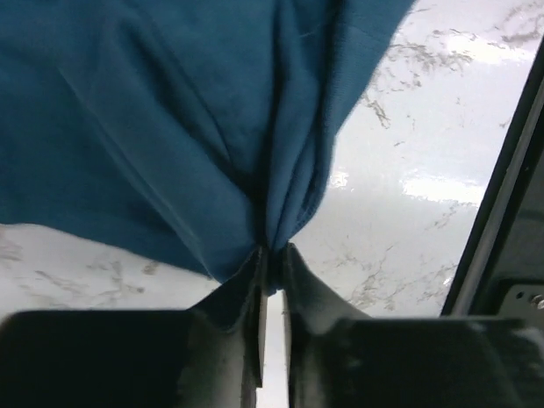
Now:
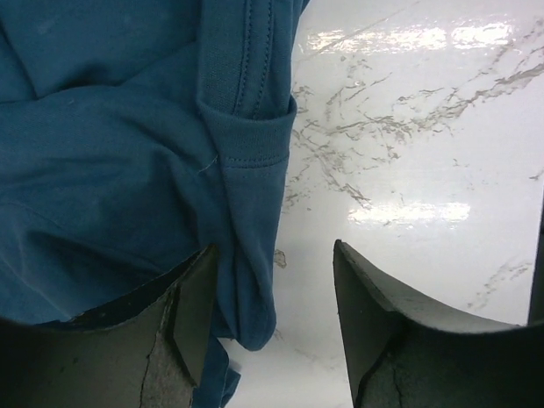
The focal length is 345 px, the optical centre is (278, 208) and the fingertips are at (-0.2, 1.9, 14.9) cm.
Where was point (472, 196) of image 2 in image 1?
[460, 133]
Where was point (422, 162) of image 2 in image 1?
[435, 95]
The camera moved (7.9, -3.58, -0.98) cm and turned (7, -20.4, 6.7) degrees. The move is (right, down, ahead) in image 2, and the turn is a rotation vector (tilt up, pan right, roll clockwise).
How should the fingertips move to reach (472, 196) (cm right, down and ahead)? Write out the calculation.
Match in image 1: (460, 133)
Lens distortion: small
With the camera's turn undone = (460, 133) rotated by (-7, 20.4, -6.7) degrees = (642, 125)
Parallax in x = 642 − 472 = 170 px
Pixels from centre = 642 − 278 = 364 px
Depth = (focal length × move right − pixels from centre × move ahead) ÷ parallax = (345 × 7.9 − 364 × (-0.98)) ÷ 170 = (2725.5 − (-356.72)) ÷ 170 = 3082.22 ÷ 170 = 18.1 cm
Right of the camera = (x − centre x) × depth ÷ focal length = (472 − 278) × 18.1 ÷ 345 = 10.2 cm
Down from the camera = (y − centre y) × depth ÷ focal length = (196 − 208) × 18.1 ÷ 345 = -0.6 cm
From the fingertips = (right, down, depth) − fingertips = (10.2, -0.6, 18.1) − (-0.2, 1.9, 14.9) = (10.4, -2.5, 3.2) cm
Is that point where the fingertips would close? no
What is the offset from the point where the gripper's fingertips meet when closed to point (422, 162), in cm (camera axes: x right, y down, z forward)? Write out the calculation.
Match in image 1: (435, 95)
Lens distortion: small
With the camera's turn undone = (435, 95) rotated by (-7, 20.4, -6.7) degrees = (592, 88)
Parallax in x = 592 − 422 = 170 px
Pixels from centre = 592 − 278 = 314 px
Depth = (focal length × move right − pixels from centre × move ahead) ÷ parallax = (345 × 7.9 − 314 × (-0.98)) ÷ 170 = (2725.5 − (-307.72)) ÷ 170 = 3033.22 ÷ 170 = 17.8 cm
Right of the camera = (x − centre x) × depth ÷ focal length = (422 − 278) × 17.8 ÷ 345 = 7.4 cm
Down from the camera = (y − centre y) × depth ÷ focal length = (162 − 208) × 17.8 ÷ 345 = -2.4 cm
From the fingertips = (right, down, depth) − fingertips = (7.4, -2.4, 17.8) − (-0.2, 1.9, 14.9) = (7.6, -4.3, 2.9) cm
Is that point where the fingertips would close? no
